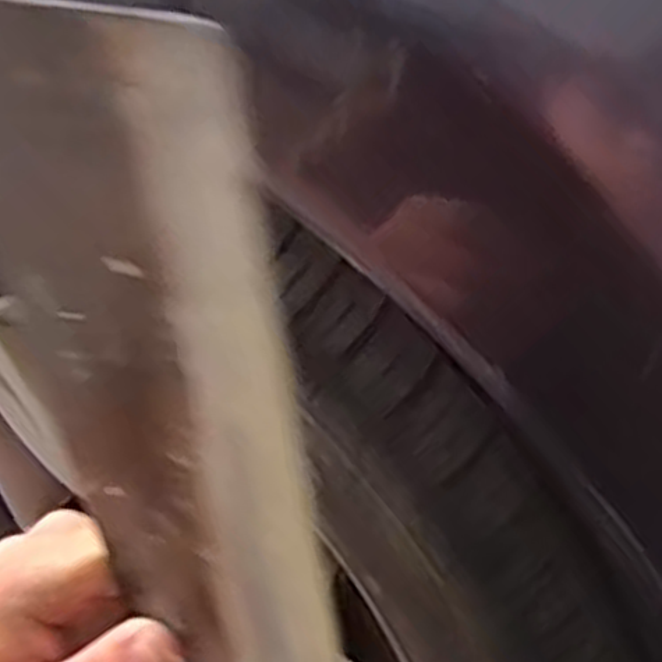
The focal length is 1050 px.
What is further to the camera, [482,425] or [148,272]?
[482,425]

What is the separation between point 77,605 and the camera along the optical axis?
1.005 ft

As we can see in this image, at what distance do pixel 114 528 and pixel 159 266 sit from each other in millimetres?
102

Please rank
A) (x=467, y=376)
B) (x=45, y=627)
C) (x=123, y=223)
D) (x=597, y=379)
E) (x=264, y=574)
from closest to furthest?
(x=123, y=223), (x=264, y=574), (x=45, y=627), (x=467, y=376), (x=597, y=379)

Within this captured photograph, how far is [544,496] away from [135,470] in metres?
0.243

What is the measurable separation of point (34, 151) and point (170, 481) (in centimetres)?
8.1

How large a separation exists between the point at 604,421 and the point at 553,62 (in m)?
0.263

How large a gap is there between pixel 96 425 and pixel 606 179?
0.941 ft

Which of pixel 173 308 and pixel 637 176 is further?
pixel 637 176

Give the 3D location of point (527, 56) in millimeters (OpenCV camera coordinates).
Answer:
(83, -115, 450)

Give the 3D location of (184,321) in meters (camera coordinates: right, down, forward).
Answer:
(-0.029, -0.002, 0.207)

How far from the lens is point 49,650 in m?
0.316

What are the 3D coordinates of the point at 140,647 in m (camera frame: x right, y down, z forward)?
(-0.054, 0.089, 0.290)

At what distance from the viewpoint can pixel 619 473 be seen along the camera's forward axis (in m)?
0.657

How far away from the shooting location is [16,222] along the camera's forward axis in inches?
9.14

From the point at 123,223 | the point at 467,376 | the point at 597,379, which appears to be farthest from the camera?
the point at 597,379

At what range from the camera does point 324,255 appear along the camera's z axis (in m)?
0.466

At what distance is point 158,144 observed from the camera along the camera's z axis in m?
0.184

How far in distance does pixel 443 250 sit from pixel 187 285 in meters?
0.255

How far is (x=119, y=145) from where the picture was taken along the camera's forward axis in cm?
19.0

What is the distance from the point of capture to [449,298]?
0.447m

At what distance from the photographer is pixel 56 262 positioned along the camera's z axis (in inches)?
9.12
